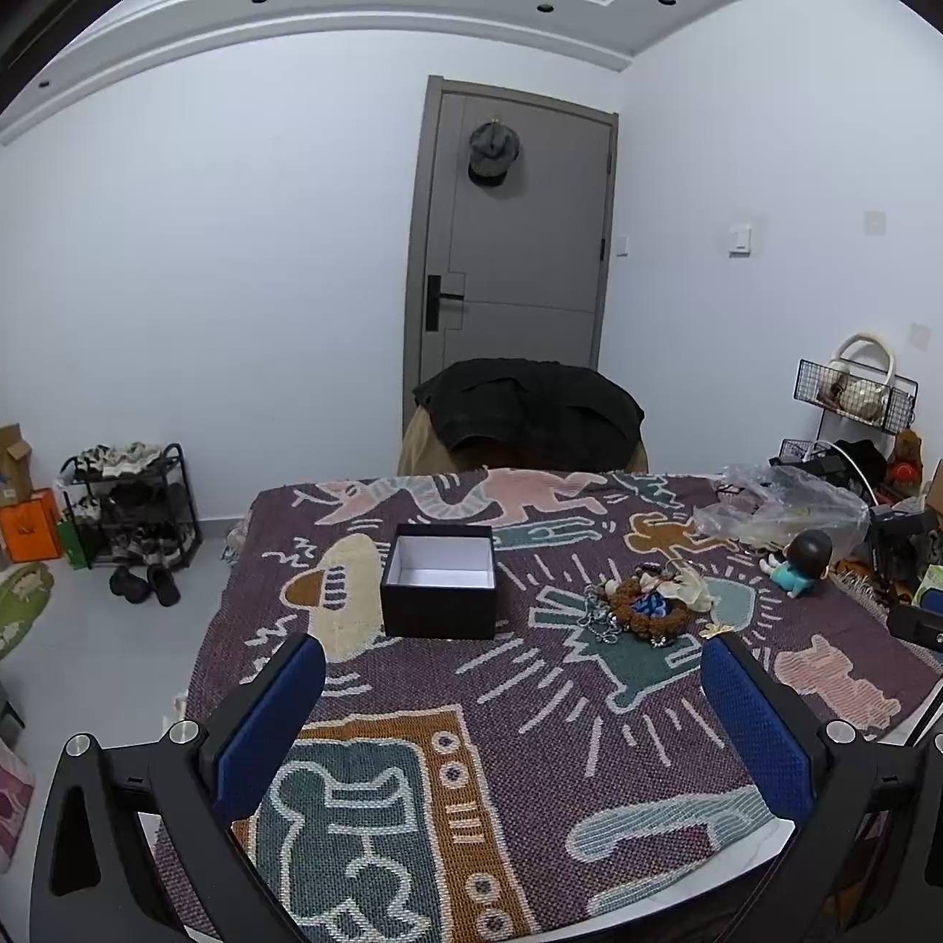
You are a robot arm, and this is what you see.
The black shoe rack located at (150, 502), as compared with the black garment located at (565, 417), is found further to the left in the image.
the on-screen vertical direction for getting the black garment located at (565, 417) to the black box located at (440, 568) is down
Horizontal move in the image needed to bring the black box located at (440, 568) to the black shoe rack located at (150, 502): left.
the black box located at (440, 568) is the destination; in depth from the camera, the black shoe rack located at (150, 502) goes closer
Against the black shoe rack located at (150, 502), in depth from the camera, the black garment located at (565, 417) is closer.
